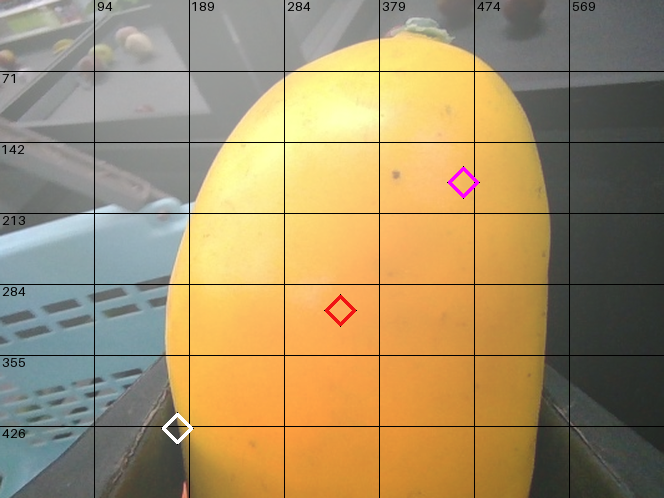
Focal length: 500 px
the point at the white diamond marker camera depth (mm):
77
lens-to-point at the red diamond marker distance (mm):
65
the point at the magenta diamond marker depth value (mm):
67
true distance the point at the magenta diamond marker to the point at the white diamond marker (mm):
56
